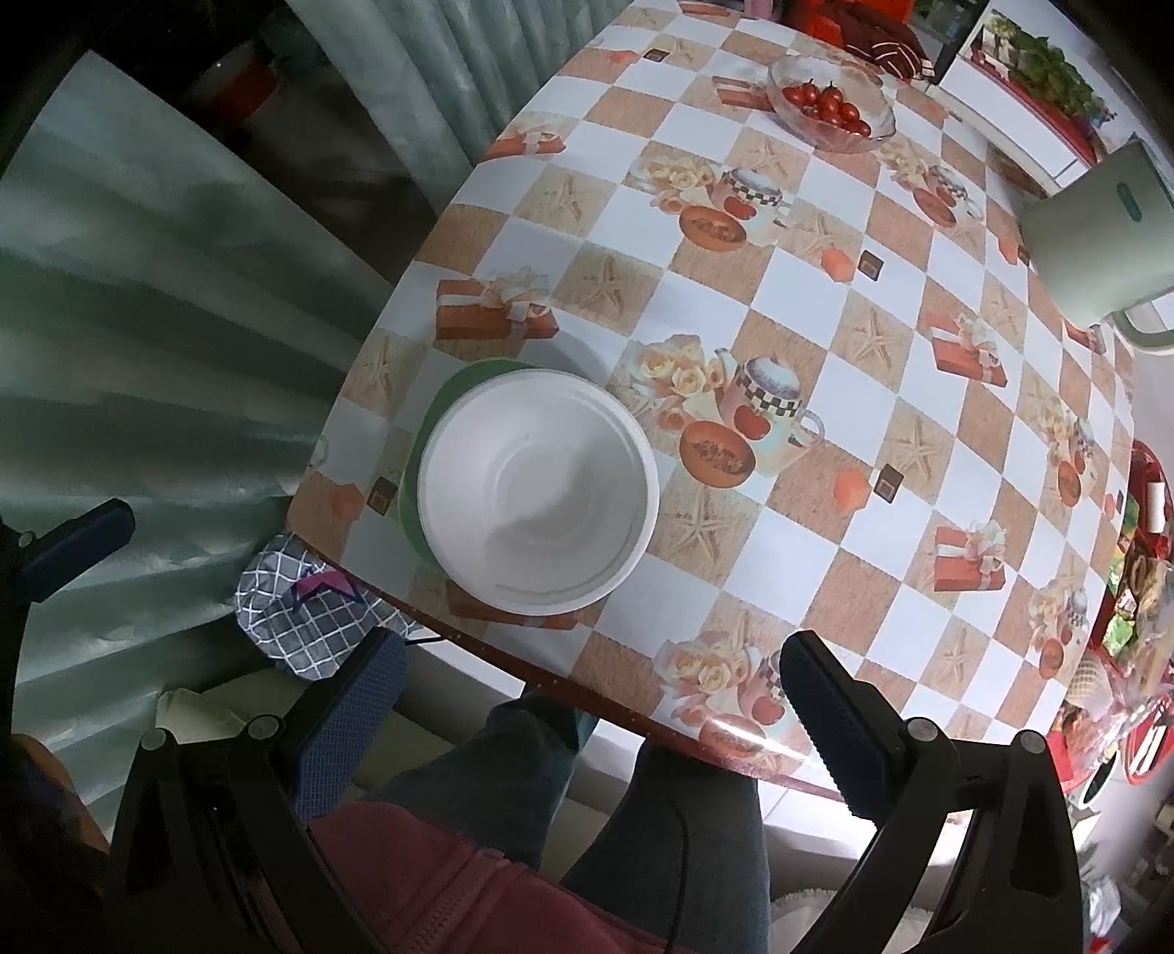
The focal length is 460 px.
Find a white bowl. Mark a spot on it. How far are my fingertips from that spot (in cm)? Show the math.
Where the fingertips would meet: at (594, 623), depth ≈ 12.9 cm
White bowl: at (535, 498), depth ≈ 25.7 cm
Forward = object depth − fingertip depth = 25.7 − 12.9 = 12.8 cm
Right of the fingertips ≈ -3.3 cm
Down from the fingertips ≈ -3.6 cm
Straight-line distance = √(forward² + right² + down²) = √(12.8² + (-3.3)² + (-3.6)²) = 13.7 cm
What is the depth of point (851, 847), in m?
0.84
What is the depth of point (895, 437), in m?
0.24
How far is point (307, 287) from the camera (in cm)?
46.0
